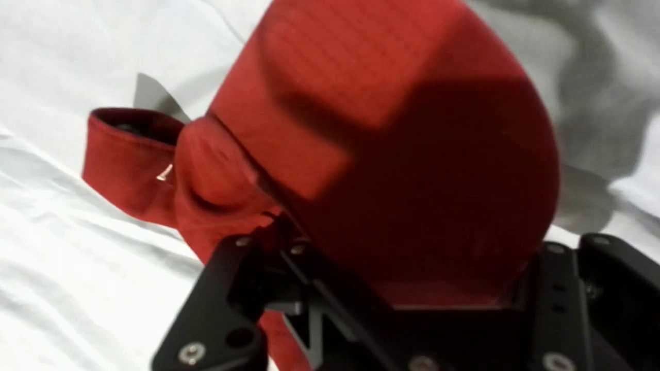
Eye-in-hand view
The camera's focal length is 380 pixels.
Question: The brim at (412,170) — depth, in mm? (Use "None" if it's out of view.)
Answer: 126mm

